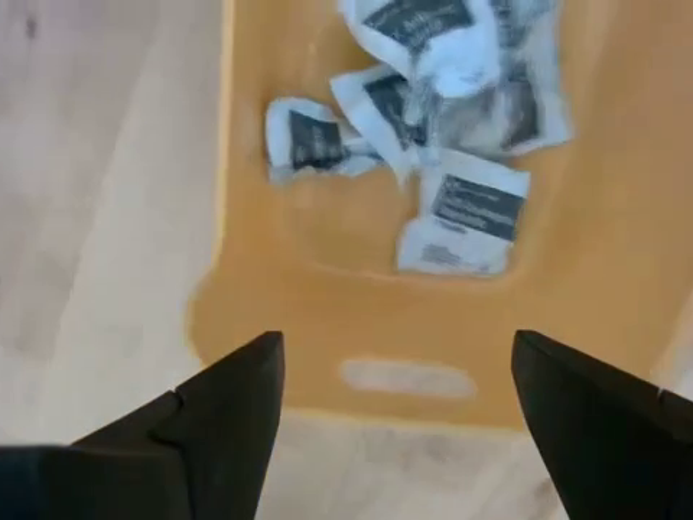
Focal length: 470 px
### Give an estimate of the distance between the spot at x=136, y=236 and the spot at x=558, y=22. Give it in inches.
about 7.1 inches

### Tell me how far into the scene the spot at x=523, y=285 sits, measured from the camera. Give it in inches.
about 7.8 inches

### Find the distance between the spot at x=558, y=22 and the camera. Give it in inches.
about 6.2 inches

